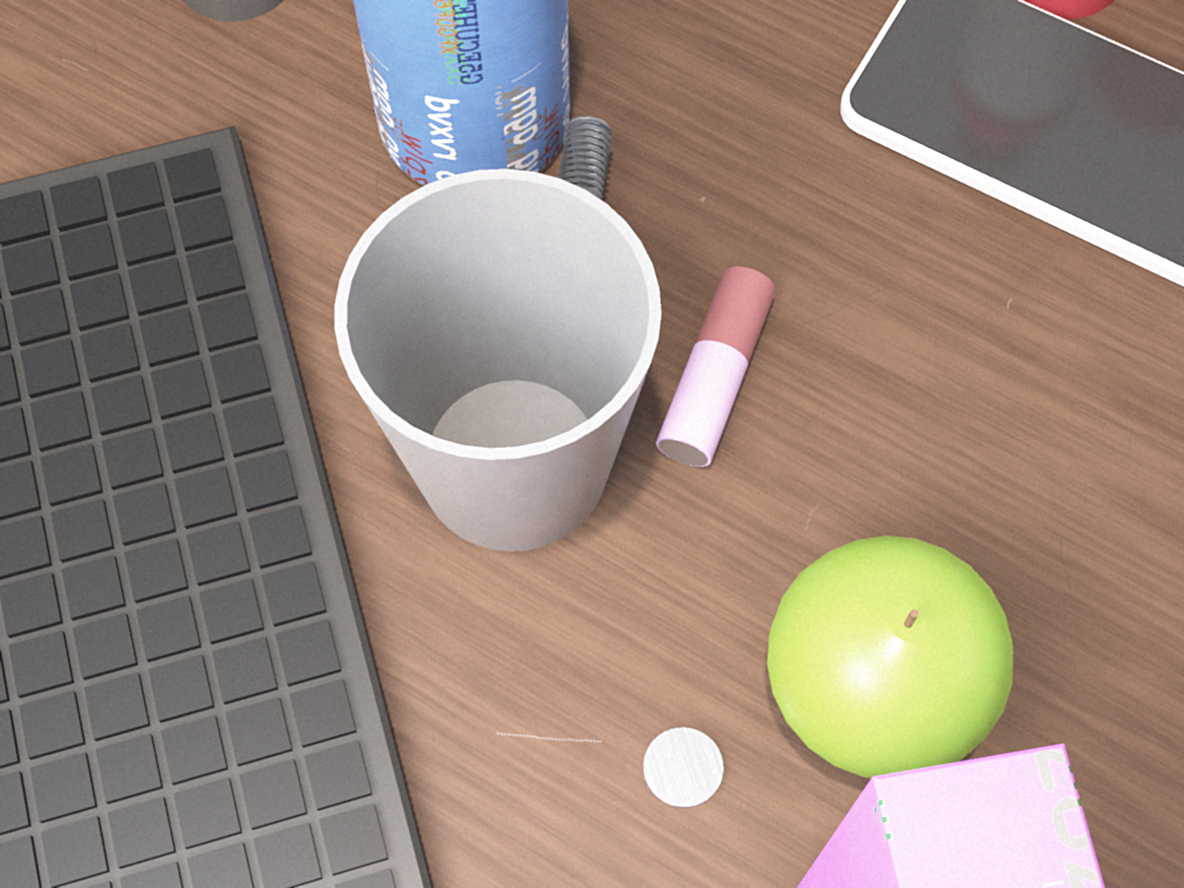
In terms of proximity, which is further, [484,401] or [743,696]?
[484,401]

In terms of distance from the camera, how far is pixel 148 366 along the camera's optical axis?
0.555 m

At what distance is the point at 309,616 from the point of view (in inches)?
20.52

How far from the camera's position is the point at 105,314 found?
0.559 metres

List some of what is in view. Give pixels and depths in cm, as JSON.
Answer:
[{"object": "battery", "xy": [716, 367], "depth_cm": 55.0}, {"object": "coin", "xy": [683, 768], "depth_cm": 51.7}]

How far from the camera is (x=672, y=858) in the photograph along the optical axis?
50.8 cm

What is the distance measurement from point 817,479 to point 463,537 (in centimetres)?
11.3

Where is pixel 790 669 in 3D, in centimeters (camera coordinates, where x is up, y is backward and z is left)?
(-6.2, -48.3, -5.5)

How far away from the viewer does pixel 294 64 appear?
617 mm

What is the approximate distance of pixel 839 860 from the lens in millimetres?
404

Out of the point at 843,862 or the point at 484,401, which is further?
the point at 484,401

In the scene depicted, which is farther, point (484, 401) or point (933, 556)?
point (484, 401)

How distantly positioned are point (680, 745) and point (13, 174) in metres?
0.299

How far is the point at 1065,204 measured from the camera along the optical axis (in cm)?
58.5

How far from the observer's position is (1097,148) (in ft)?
1.949

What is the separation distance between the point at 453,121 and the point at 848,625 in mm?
203

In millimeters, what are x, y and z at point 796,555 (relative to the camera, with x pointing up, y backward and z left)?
(-35, -545, -64)

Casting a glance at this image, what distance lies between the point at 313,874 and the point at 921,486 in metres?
0.221
